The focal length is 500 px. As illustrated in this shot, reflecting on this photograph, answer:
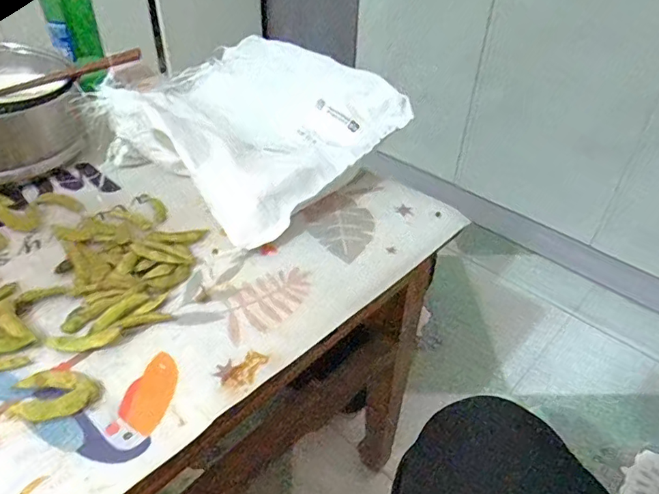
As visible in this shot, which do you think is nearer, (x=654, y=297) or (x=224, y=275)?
(x=224, y=275)

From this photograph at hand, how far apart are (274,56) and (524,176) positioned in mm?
680

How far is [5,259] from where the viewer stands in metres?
0.46

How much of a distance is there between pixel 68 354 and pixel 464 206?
129.1 centimetres

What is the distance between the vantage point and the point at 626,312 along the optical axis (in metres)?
1.17

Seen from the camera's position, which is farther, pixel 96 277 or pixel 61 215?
pixel 61 215

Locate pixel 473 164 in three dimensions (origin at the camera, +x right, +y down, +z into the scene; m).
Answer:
(0.369, -0.211, 1.283)

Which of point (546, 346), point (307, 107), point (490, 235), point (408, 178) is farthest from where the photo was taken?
point (408, 178)

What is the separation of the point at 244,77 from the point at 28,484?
52.5 cm

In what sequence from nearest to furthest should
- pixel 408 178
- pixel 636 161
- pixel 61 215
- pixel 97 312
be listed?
pixel 97 312 < pixel 61 215 < pixel 636 161 < pixel 408 178

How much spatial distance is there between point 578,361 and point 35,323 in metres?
1.02

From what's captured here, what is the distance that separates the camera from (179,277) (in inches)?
17.50

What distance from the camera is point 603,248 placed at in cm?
115.7

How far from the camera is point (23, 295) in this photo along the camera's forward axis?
0.41 metres

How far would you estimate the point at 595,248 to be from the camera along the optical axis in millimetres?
1174

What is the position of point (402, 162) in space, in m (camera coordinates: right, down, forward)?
(0.225, -0.261, 1.548)

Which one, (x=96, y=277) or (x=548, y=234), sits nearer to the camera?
(x=96, y=277)

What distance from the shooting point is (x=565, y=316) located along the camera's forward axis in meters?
1.17

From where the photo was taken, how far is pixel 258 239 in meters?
0.49

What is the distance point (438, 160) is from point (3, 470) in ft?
4.13

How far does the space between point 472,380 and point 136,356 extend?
0.78 m

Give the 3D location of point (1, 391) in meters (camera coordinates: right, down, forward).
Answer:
(-0.230, 0.102, 0.350)

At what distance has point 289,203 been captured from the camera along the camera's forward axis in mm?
493
